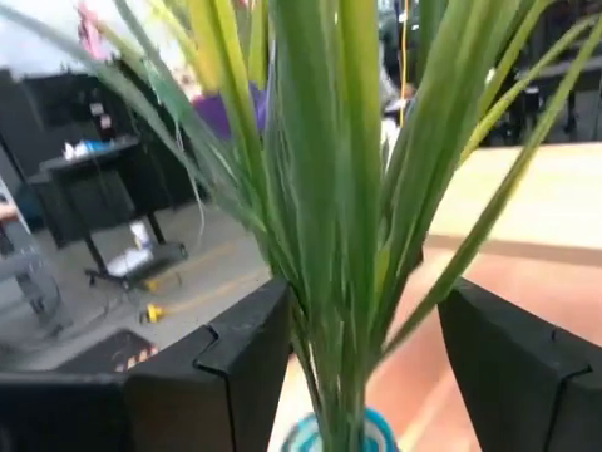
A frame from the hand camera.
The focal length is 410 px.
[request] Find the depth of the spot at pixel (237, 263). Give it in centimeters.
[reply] Estimated at 298.7 cm.
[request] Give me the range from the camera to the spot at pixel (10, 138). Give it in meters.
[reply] It's about 3.146 m away.
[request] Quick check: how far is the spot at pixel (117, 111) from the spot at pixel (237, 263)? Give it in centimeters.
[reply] They're about 142.0 cm apart.
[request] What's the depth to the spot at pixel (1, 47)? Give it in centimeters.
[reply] 347.4 cm.
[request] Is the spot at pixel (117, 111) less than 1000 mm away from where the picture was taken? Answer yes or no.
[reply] no
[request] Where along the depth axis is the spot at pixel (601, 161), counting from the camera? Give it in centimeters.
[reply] The depth is 30.4 cm.
